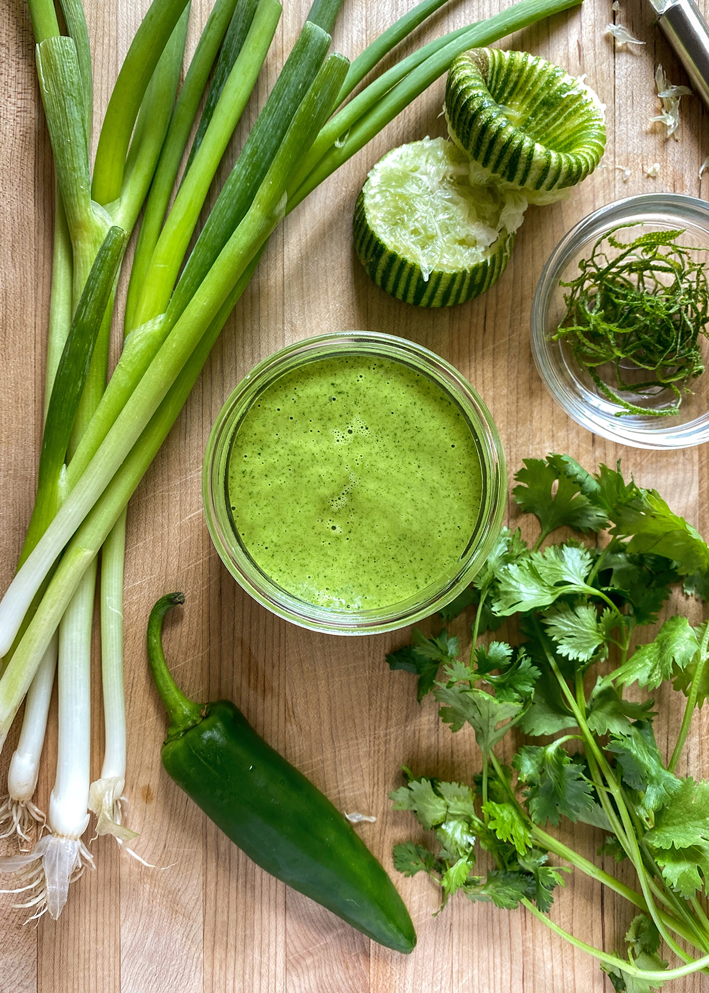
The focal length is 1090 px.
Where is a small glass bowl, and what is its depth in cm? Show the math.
Pixel: (258, 575)
Opposite edges: (217, 548), (491, 417)
Size in the image = sqrt((491 - 217)**2 + (548 - 417)**2) = 304 px
Real size ~ 8.7 cm
Depth = focal length * real size / size in the image = 1090 * 8.7 / 304 = 31.2 cm
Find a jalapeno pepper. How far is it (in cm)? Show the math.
Pixel: (273, 807)
Opposite edges: (148, 623), (407, 950)
Size in the image = sqrt((407 - 148)**2 + (950 - 623)**2) = 417 px
Real size ~ 12.5 cm
Depth = focal length * real size / size in the image = 1090 * 12.5 / 417 = 32.7 cm
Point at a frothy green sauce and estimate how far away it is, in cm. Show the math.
Pixel: (354, 482)
Opposite edges: (271, 384), (438, 579)
Size in the image = sqrt((438 - 271)**2 + (579 - 384)**2) = 257 px
Real size ~ 7.3 cm
Depth = focal length * real size / size in the image = 1090 * 7.3 / 257 = 31.0 cm
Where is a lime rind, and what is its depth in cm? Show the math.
Pixel: (433, 226)
Opposite edges: (376, 166), (491, 285)
Size in the image = sqrt((491 - 376)**2 + (285 - 166)**2) = 165 px
Real size ~ 4.9 cm
Depth = focal length * real size / size in the image = 1090 * 4.9 / 165 = 32.4 cm
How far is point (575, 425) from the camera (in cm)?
34.1
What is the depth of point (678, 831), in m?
0.31
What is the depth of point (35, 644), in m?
0.31
